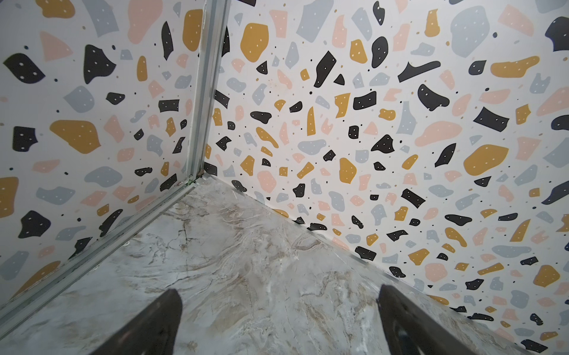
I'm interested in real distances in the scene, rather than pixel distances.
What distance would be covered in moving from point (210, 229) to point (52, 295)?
9.19 inches

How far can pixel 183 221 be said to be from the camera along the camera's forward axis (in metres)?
0.423

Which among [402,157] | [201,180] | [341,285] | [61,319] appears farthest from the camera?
[201,180]

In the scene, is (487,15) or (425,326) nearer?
(425,326)

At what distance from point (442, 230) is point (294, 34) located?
1.713ft

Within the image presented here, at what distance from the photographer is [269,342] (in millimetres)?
320

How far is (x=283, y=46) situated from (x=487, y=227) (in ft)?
1.864

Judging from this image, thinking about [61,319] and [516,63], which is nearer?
[61,319]

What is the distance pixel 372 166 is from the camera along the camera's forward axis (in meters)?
0.451

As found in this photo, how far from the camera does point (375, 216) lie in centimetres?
50.6

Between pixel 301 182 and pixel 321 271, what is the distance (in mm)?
206

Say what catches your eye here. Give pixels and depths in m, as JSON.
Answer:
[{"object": "table", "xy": [246, 240], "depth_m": 0.449}]

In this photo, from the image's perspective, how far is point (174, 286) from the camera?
1.076 feet

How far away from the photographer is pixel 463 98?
1.165 feet

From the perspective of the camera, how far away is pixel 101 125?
29.9 centimetres

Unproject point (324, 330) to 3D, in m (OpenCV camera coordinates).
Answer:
(0.081, 0.246, 0.367)

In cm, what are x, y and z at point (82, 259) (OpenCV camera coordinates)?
(-34.3, 11.7, 34.6)

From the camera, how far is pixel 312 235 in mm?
538
